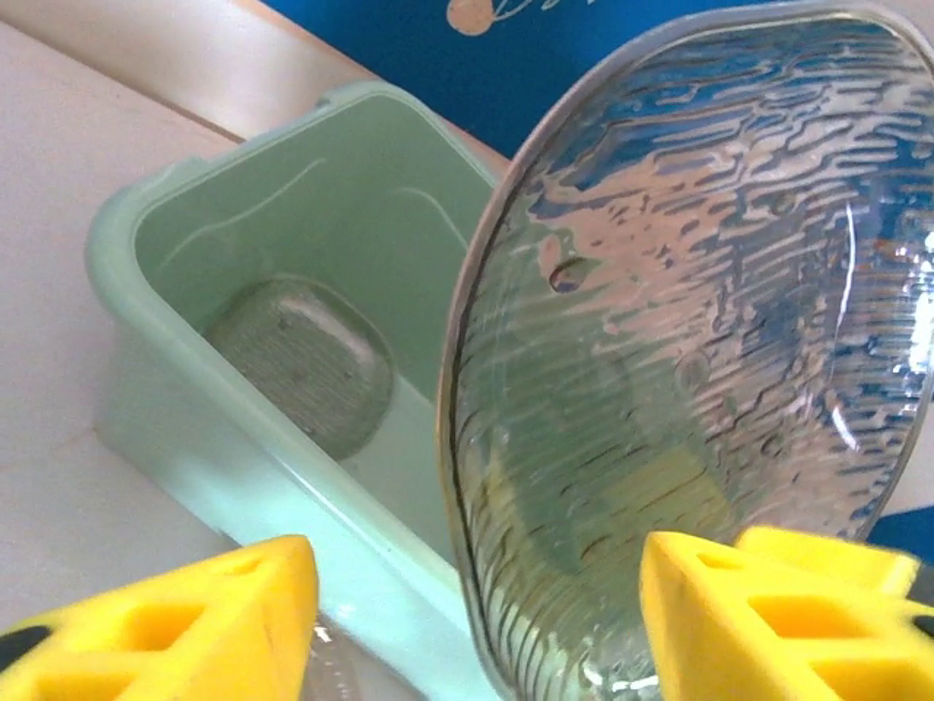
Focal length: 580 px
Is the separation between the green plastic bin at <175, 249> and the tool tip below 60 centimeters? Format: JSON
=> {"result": true}
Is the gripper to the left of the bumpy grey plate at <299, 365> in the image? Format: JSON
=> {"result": false}
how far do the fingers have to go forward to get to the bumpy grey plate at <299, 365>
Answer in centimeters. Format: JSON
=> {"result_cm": 33.0}
